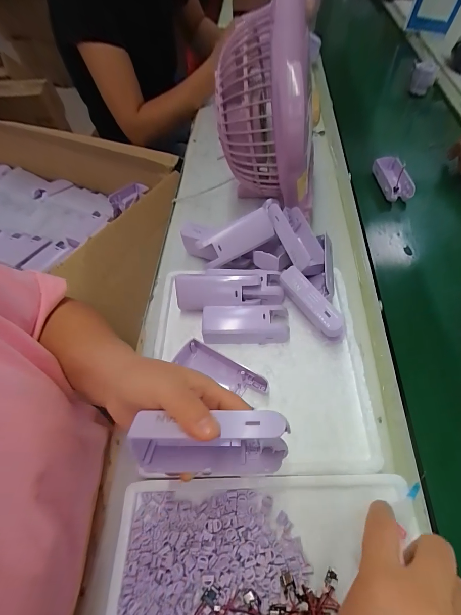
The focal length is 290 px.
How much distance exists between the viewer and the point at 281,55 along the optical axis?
0.351 metres

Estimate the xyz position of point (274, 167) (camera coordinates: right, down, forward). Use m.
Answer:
(0.063, -0.185, 0.417)

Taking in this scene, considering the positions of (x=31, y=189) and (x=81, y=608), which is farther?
(x=31, y=189)

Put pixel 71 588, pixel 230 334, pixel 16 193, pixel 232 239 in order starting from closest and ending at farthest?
1. pixel 71 588
2. pixel 230 334
3. pixel 232 239
4. pixel 16 193

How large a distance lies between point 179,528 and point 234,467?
109 millimetres

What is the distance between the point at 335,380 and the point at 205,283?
0.211 m

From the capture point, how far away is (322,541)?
23.1cm

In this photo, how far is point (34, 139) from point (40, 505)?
2.684ft

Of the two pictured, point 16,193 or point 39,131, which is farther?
point 16,193

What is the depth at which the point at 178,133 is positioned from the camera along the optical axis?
0.871m

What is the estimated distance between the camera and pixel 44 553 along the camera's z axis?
6.91 inches

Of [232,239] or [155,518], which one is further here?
[232,239]

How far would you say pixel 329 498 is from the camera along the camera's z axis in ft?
0.823

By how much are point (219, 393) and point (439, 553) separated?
177mm

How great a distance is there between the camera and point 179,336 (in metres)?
0.389

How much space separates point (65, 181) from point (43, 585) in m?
0.886

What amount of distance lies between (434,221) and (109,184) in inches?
31.09

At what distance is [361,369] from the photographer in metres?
0.320

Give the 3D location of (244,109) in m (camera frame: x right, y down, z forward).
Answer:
(0.021, -0.235, 0.386)

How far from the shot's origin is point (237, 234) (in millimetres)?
399

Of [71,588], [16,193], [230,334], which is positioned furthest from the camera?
[16,193]

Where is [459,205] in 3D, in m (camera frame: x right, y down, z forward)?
(0.499, -0.212, 0.620)

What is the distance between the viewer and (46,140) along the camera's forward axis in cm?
74.1
